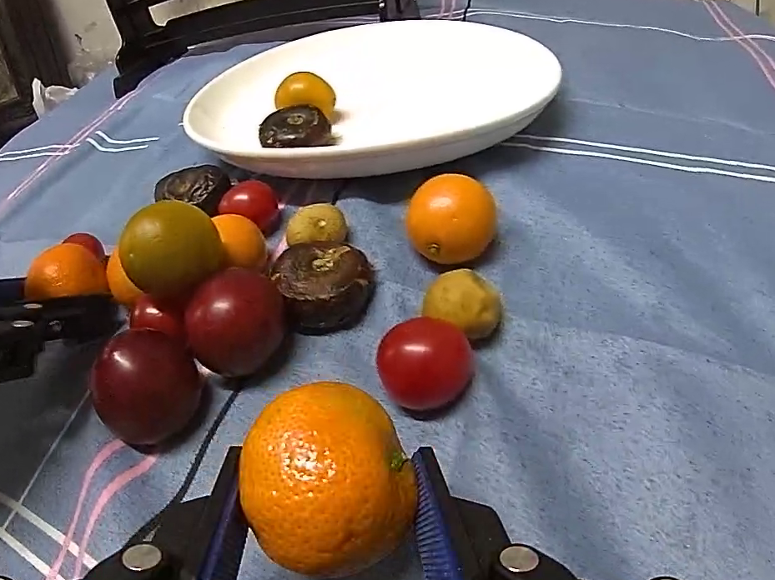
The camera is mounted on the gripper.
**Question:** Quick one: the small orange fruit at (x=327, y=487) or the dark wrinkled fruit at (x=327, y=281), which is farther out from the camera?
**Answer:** That's the dark wrinkled fruit.

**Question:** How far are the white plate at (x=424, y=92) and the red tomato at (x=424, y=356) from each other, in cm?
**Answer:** About 26.1 centimetres.

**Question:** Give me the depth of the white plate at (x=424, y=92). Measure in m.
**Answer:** Estimated at 0.339 metres.

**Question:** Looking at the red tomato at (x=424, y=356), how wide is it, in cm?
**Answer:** 3.0 centimetres or so.

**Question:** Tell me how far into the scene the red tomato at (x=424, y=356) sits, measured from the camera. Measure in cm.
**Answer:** Around 15.4 centimetres.

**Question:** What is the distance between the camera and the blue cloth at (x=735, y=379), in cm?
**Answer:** 14.1 centimetres, roughly.

